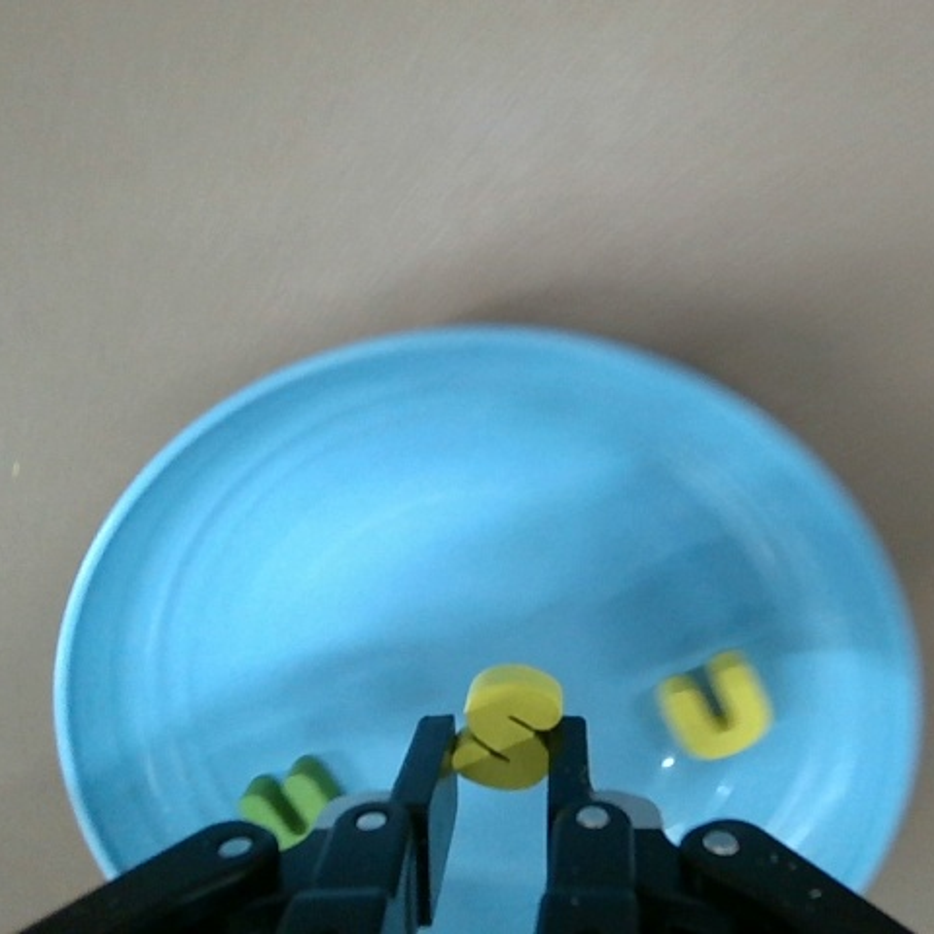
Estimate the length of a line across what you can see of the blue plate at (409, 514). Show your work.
Physical span ≈ 18.2 cm
Edges: (72, 596), (905, 611)
Apparent span = sqrt((905 - 72)^2 + (611 - 596)^2) = 833 px
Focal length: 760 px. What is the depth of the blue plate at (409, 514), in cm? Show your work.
Depth = focal length * physical span / apparent span = 760 * 18.2 / 833 = 16.6 cm
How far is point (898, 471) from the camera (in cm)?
18.4
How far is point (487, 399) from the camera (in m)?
0.166
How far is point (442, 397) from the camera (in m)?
0.165
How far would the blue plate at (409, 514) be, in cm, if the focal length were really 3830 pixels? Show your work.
Depth = focal length * physical span / apparent span = 3830 * 18.2 / 833 = 83.7 cm
